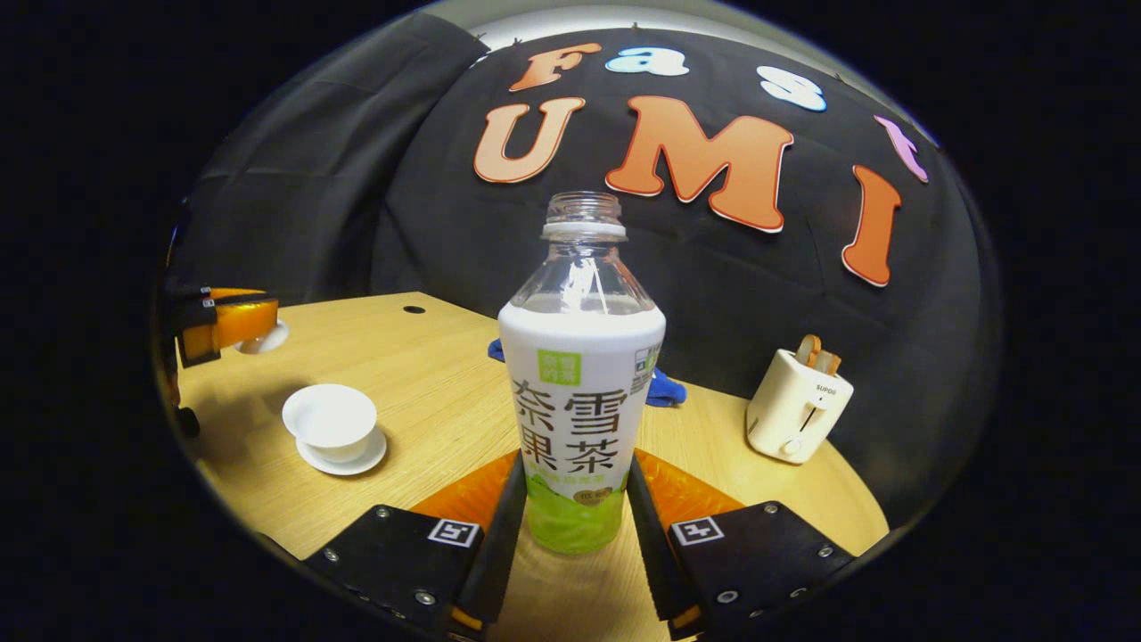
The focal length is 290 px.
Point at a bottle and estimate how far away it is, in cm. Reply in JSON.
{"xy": [580, 317], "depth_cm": 7.9}
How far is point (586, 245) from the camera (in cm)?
9.0
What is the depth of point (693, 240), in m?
0.476
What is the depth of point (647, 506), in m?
0.087
